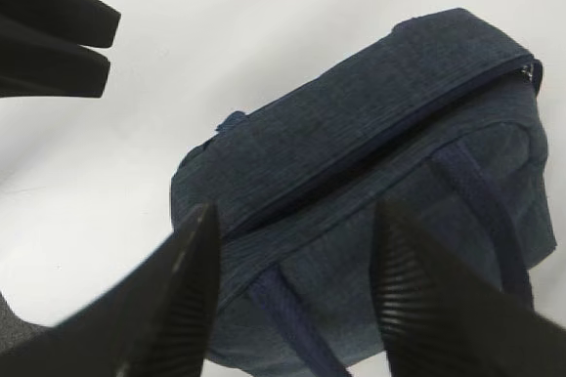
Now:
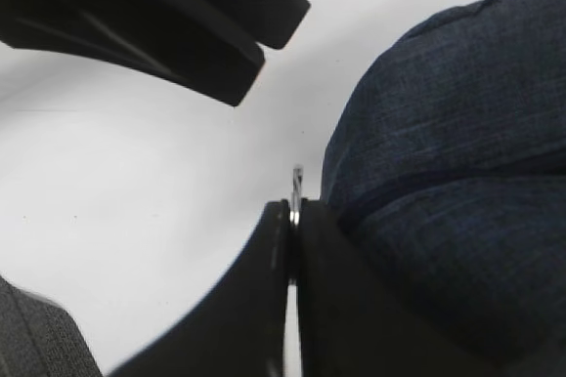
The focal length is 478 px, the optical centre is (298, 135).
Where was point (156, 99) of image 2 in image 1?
[94, 165]
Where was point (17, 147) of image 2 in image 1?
[0, 224]
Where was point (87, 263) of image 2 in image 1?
[59, 303]
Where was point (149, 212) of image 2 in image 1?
[96, 259]
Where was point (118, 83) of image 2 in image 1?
[65, 157]
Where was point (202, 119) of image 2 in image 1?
[129, 177]
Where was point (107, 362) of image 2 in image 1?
hidden
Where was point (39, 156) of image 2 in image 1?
[17, 228]
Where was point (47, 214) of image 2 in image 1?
[28, 272]
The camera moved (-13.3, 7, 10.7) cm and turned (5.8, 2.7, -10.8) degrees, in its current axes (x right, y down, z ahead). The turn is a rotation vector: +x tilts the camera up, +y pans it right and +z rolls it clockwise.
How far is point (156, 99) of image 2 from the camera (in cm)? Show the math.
Same point in image 1: (94, 165)
Lens distortion: small
Without the rotation = (94, 165) rotated by (-5.8, -2.7, 10.8) degrees = (59, 173)
Parallax in x = 59 - 156 = -97 px
Pixels from centre = 59 - 298 = -239 px
Depth = (focal length × move right - pixels from centre × move ahead) / parallax = (478 × (-13.3) - (-239) × 10.7) / (-97) = (-6357.4 - (-2557.3)) / (-97) = -3800.1 / (-97) = 39.2 cm
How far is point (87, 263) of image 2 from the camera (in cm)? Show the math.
Same point in image 1: (59, 303)
Lens distortion: small
Without the rotation = (59, 303) rotated by (-5.8, -2.7, 10.8) degrees = (-14, 311)
Parallax in x = -14 - 87 = -101 px
Pixels from centre = -14 - 298 = -312 px
Depth = (focal length × move right - pixels from centre × move ahead) / parallax = (478 × (-13.3) - (-312) × 10.7) / (-101) = (-6357.4 - (-3338.4)) / (-101) = -3019 / (-101) = 29.9 cm
